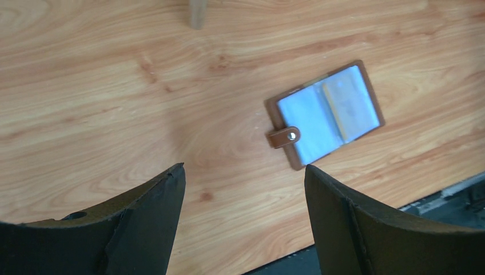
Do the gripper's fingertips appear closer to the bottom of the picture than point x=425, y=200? No.
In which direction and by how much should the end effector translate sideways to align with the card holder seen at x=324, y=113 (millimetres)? Close to 106 millimetres to the right.
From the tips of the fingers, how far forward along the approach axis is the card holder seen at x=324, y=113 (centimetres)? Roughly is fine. That'd be 16 centimetres.
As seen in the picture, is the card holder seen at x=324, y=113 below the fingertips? No.
